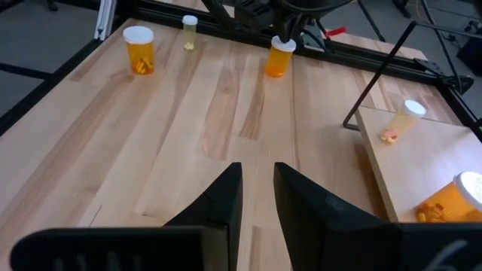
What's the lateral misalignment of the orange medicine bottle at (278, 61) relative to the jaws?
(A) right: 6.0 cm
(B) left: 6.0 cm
A

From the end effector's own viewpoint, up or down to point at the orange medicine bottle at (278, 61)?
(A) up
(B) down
A

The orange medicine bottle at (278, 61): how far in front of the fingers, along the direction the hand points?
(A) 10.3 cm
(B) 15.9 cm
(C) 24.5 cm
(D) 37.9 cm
D

